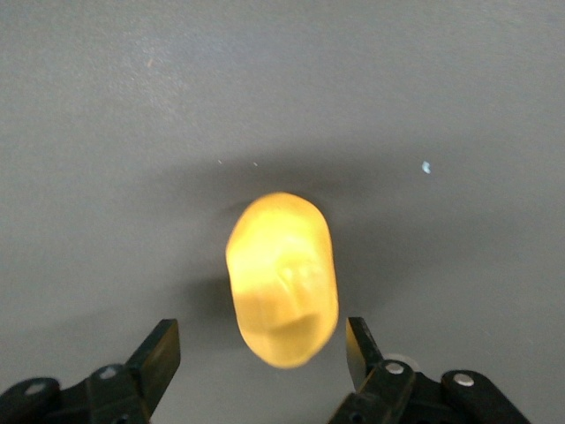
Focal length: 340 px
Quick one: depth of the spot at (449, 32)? 192 mm
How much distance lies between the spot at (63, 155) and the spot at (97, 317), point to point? 96 mm
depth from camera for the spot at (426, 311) 232 mm
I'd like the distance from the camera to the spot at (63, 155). 180 mm
